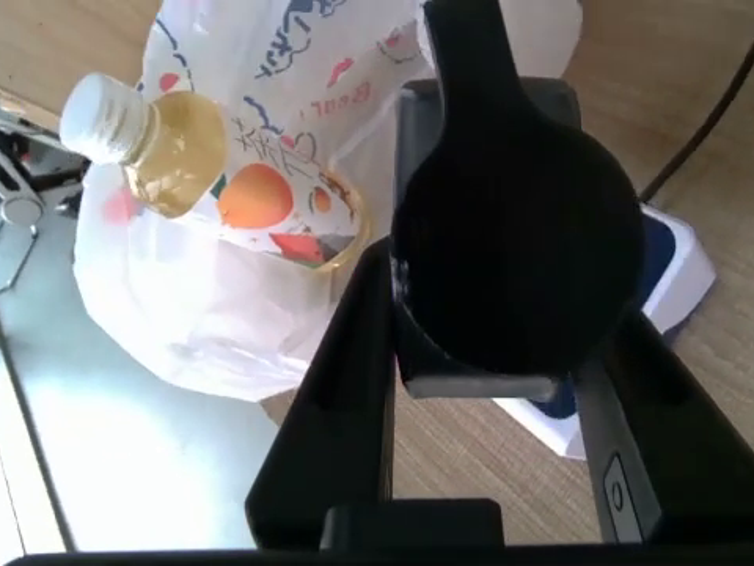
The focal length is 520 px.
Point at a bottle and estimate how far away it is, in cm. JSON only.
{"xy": [291, 211], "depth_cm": 29.6}
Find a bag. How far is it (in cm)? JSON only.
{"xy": [214, 308], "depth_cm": 32.6}
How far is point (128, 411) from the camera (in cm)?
169.1
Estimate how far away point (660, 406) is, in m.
0.08
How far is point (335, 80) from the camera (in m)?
0.34
